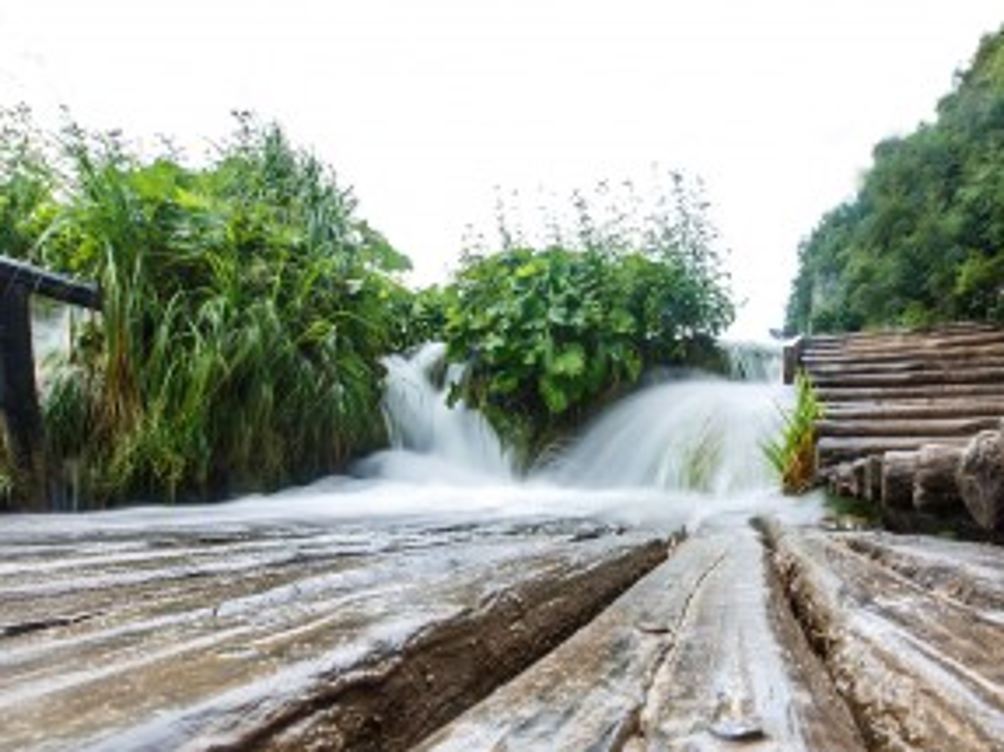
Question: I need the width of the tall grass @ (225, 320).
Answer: 125.3 centimetres

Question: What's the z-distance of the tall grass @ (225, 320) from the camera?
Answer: 334.7 centimetres

